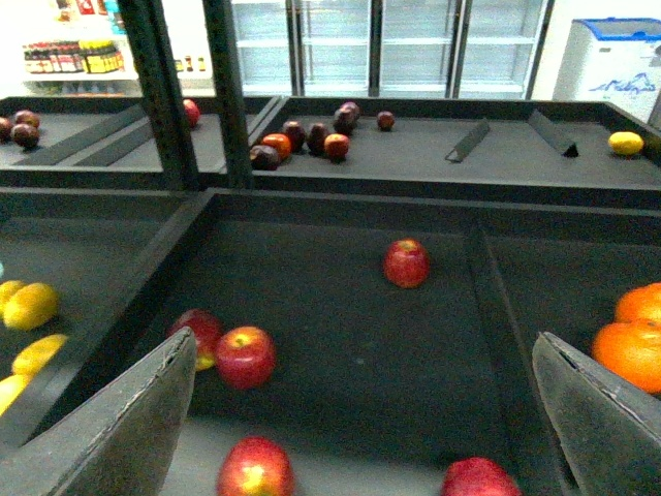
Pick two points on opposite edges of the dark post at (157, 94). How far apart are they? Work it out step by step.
Real size ≈ 7.7 cm
Edges: (143, 98), (180, 89)
Size in pixels = √((180 − 143)² + (98 − 89)²) = 38 px
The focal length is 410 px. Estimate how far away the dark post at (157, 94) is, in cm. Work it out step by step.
Distance = focal length × real size ÷ size in pixels = 410 × 7.7 ÷ 38 = 83.1 cm
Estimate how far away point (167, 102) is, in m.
0.854
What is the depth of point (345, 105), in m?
1.478
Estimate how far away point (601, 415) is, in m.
0.078
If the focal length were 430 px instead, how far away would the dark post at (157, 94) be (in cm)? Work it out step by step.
Distance = focal length × real size ÷ size in pixels = 430 × 7.7 ÷ 38 = 87.1 cm
